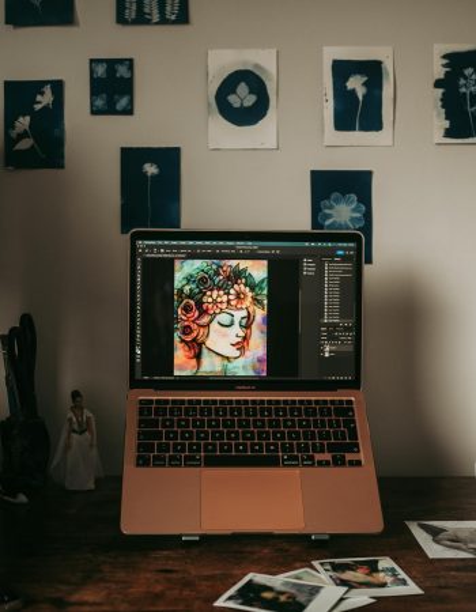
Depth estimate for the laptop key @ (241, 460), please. 147.2cm
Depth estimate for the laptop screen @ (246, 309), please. 156.7cm
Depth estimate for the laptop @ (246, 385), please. 155.1cm
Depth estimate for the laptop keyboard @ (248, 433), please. 149.8cm
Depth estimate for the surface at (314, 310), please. 156.3cm
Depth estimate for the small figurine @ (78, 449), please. 160.3cm
